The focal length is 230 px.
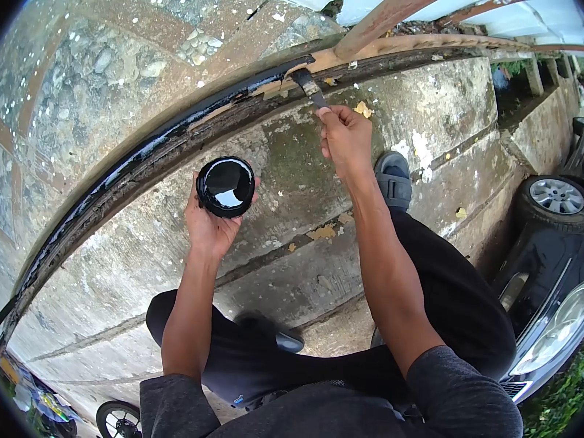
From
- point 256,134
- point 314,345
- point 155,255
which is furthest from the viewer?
point 314,345

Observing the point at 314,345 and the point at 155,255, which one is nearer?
the point at 155,255

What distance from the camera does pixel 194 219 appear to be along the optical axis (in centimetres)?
30.0

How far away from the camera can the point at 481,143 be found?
1.897 feet

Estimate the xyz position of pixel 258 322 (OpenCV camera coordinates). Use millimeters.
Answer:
(-98, 303, 603)

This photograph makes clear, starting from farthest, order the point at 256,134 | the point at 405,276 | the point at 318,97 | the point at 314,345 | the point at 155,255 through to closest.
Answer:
the point at 314,345 → the point at 155,255 → the point at 256,134 → the point at 318,97 → the point at 405,276

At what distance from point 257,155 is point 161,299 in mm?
358

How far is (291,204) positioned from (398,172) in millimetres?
275

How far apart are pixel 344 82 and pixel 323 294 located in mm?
608

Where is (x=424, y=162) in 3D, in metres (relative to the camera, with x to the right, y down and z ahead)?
(0.380, -0.161, 0.552)

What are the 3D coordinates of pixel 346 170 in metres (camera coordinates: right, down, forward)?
(0.072, -0.064, 0.289)

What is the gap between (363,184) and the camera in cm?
27.7

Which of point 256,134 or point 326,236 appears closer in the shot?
point 256,134

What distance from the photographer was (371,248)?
0.29m

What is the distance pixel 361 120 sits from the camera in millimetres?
283

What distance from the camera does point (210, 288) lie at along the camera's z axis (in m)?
0.33

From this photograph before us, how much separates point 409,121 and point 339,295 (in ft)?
1.81

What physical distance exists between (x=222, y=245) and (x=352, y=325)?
66.9cm

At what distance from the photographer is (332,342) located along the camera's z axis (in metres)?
0.79

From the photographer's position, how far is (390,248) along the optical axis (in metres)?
0.28

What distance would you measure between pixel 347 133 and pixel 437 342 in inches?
11.74

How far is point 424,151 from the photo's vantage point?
53.2 cm
